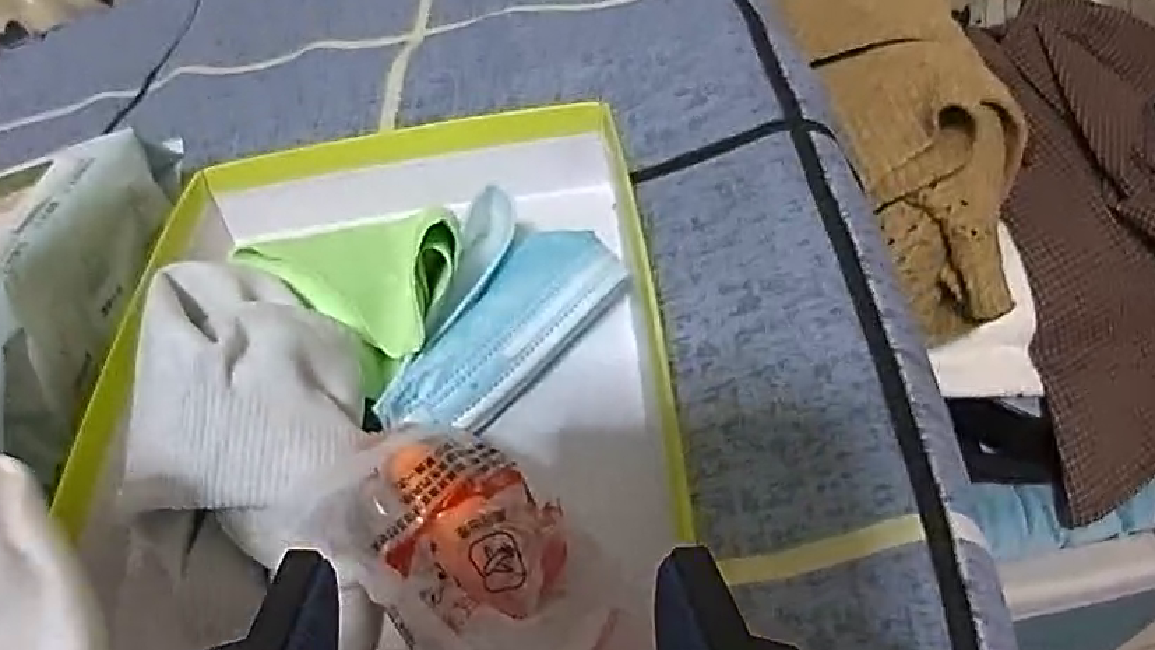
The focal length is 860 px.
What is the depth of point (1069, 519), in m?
0.48
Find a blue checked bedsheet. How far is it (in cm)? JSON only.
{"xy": [773, 294], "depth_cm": 23.6}
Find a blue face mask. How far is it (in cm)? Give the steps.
Pixel: (507, 308)
Endpoints: (463, 302), (539, 380)
Apparent span = √((539 - 463)² + (380 - 302)²) = 109 px
Real span ≈ 2.9 cm
Depth = focal length × real span / apparent span = 860 × 2.9 / 109 = 22.9 cm
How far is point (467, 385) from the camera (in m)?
0.21
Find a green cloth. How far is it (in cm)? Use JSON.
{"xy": [368, 280], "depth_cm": 21.6}
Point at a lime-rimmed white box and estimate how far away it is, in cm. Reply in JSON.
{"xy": [640, 266], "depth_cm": 22.6}
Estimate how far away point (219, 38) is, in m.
0.48
